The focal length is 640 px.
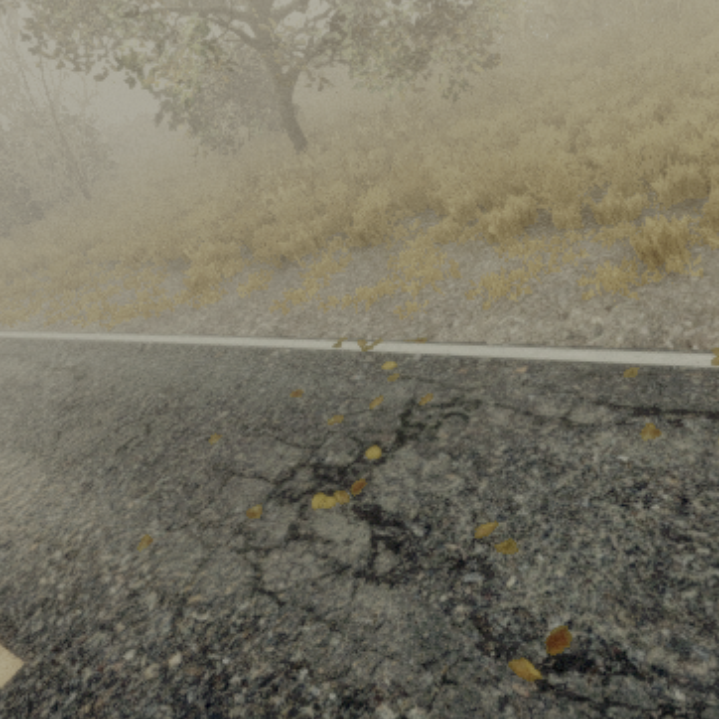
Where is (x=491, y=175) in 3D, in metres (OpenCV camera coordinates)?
(1.77, -2.48, 8.15)

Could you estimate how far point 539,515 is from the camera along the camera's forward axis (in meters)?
3.88

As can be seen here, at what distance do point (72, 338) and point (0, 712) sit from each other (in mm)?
6742

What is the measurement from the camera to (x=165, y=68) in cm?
1129

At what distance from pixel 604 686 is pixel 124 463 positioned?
4.65 m

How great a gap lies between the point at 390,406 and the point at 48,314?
9.16 meters

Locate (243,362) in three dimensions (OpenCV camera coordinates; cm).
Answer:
(-127, -2, 718)

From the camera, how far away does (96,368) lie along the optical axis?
28.5ft

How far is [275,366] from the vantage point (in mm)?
6812

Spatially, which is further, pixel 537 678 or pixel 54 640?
pixel 54 640

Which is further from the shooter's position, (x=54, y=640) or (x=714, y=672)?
(x=54, y=640)

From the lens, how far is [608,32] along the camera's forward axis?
12576 mm

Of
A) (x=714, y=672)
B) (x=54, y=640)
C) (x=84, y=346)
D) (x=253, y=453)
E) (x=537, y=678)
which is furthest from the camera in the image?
(x=84, y=346)

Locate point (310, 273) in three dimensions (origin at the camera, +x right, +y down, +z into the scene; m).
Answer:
(-0.67, -1.26, 8.91)

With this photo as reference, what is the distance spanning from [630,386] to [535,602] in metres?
1.79

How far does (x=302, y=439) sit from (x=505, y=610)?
2.42 metres

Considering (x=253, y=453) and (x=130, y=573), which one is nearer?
(x=130, y=573)

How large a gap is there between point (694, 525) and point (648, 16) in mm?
14001

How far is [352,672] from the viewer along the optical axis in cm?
358

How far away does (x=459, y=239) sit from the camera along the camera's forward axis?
7980 millimetres

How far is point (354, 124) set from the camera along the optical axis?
1474 cm

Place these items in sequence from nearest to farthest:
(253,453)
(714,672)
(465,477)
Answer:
(714,672)
(465,477)
(253,453)

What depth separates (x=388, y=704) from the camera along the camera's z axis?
11.0 ft
